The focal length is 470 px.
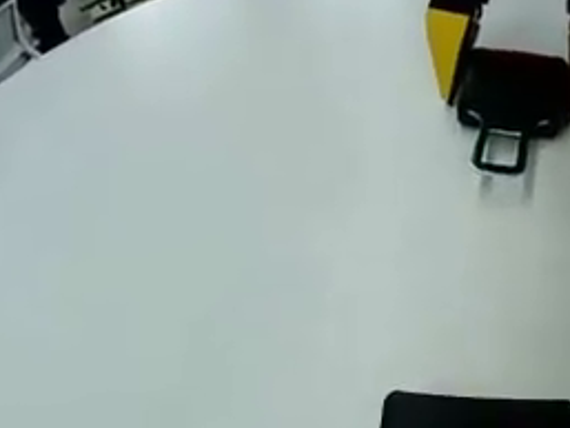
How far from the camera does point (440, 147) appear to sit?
0.654ft

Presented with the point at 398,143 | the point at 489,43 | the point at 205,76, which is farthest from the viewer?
the point at 205,76

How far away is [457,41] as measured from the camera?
205 millimetres

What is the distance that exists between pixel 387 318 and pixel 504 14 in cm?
24.3

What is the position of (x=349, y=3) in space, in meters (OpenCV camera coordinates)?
(0.034, -0.165, 0.340)

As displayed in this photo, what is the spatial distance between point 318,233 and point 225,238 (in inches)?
1.64

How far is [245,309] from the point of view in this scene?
0.17 m

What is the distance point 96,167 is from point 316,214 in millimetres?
168

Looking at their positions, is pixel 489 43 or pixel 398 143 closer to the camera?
pixel 398 143

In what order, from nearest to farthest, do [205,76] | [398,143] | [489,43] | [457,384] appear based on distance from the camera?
[457,384] → [398,143] → [489,43] → [205,76]

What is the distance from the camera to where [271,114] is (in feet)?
0.83

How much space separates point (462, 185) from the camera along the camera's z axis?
0.18 metres

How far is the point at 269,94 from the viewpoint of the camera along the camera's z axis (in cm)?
27.0

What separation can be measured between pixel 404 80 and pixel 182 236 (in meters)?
0.14

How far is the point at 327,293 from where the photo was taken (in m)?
0.17

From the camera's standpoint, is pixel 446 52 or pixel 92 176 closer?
pixel 446 52

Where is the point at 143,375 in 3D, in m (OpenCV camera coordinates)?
(-0.058, 0.056, 0.170)

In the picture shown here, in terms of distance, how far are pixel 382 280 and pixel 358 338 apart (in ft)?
0.08

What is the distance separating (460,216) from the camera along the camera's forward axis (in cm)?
17.1

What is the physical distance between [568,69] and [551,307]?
125 millimetres

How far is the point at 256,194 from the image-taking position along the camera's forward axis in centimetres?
21.3

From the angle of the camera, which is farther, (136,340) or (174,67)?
(174,67)

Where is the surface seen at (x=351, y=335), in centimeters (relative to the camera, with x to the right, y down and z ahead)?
(2.2, 4.0, 15.1)
